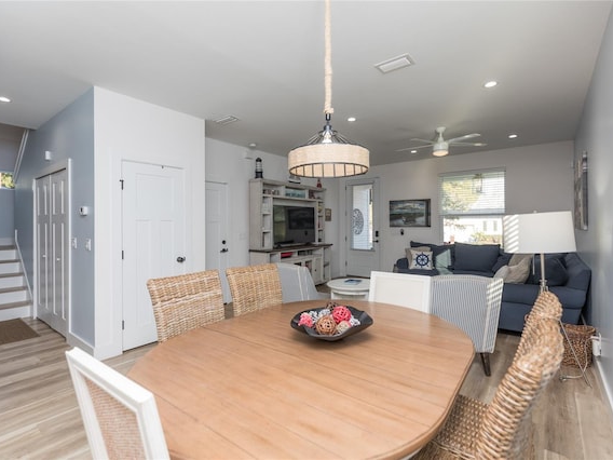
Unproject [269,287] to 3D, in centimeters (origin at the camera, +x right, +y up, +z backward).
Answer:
(-27, -42, -238)

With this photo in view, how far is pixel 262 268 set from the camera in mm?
2383

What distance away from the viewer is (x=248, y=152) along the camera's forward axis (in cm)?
548

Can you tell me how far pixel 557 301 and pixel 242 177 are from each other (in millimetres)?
4731

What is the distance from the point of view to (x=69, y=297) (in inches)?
134

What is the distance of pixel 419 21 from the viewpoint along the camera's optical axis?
83.2 inches

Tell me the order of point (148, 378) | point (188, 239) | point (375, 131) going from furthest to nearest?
point (375, 131) > point (188, 239) > point (148, 378)

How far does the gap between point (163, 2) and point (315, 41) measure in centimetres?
99

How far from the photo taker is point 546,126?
4.46m

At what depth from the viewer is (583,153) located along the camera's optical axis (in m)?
3.72

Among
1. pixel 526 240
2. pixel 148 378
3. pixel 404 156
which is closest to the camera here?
pixel 148 378

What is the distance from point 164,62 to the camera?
258 cm

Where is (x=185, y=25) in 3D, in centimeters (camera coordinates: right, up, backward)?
(-80, 134, -212)

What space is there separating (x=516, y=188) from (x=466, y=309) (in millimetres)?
4019

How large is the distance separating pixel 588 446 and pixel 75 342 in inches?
170

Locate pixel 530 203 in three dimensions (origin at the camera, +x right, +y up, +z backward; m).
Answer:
(3.77, 0.44, -5.59)

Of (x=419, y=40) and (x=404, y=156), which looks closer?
(x=419, y=40)

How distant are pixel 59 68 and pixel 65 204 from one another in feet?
4.86

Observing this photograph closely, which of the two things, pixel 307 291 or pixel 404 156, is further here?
pixel 404 156

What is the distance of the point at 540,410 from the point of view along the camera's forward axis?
226 centimetres

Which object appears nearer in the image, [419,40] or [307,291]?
[419,40]

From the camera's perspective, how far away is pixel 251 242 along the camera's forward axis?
5448mm

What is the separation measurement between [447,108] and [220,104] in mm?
2497
